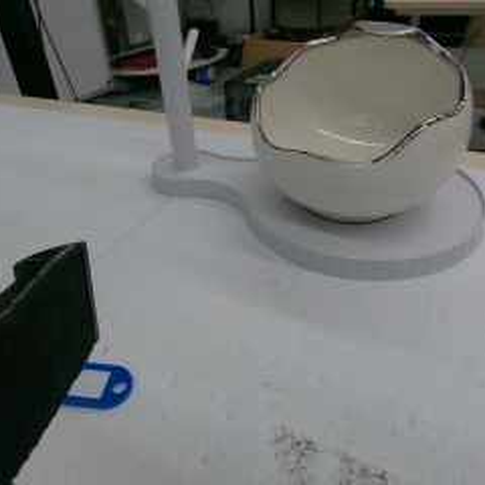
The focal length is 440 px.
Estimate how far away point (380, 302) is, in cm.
24.4
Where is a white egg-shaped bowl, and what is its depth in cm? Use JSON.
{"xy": [364, 102], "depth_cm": 31.0}
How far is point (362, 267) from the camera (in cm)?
25.8
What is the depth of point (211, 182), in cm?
34.1
